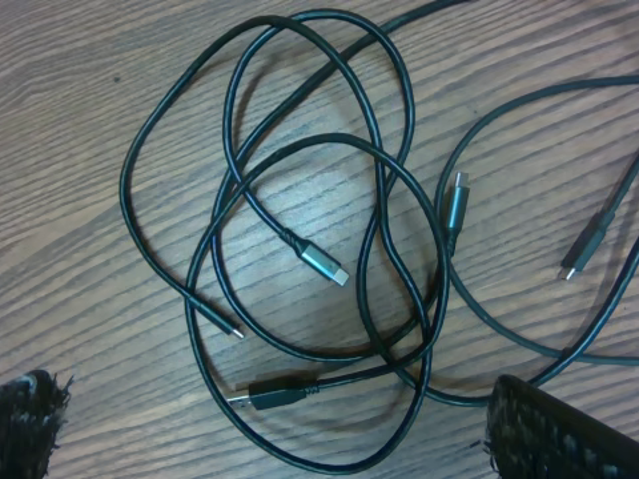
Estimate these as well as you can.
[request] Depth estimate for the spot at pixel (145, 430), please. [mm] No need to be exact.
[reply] 237 millimeters
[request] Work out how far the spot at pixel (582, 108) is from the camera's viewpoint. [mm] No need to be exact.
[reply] 239 millimeters
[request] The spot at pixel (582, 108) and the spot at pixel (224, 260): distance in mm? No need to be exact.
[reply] 208 millimeters
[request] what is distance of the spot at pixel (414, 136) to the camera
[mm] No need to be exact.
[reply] 241 millimeters
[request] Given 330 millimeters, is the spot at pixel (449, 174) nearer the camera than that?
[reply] Yes
